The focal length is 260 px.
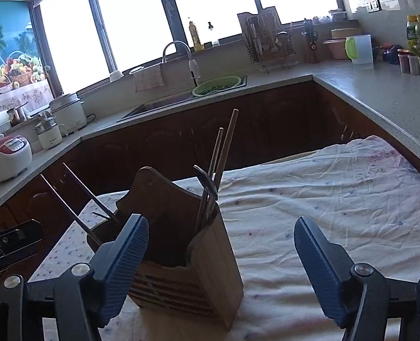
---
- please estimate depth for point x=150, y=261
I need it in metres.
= 0.245
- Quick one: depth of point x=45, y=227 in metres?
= 1.118
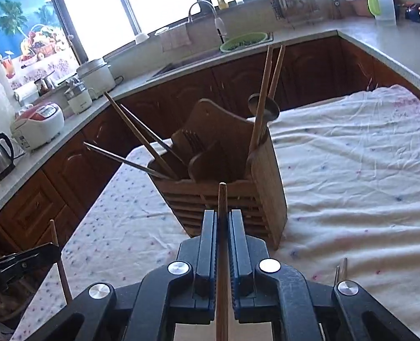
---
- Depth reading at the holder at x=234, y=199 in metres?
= 0.286
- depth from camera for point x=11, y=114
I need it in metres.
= 1.336
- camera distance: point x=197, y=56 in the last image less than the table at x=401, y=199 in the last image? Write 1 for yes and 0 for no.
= 0
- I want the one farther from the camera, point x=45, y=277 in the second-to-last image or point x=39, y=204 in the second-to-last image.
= point x=39, y=204 in the second-to-last image
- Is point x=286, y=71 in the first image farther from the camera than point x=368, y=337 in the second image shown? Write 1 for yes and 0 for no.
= 1
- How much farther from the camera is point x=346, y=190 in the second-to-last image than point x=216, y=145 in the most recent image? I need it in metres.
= 0.091
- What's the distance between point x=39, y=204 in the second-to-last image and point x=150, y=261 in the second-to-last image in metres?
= 1.194
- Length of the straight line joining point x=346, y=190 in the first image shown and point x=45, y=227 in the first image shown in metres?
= 1.331
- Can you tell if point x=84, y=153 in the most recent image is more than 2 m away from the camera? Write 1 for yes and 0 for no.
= 0
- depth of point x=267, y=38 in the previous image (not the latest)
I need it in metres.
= 1.396
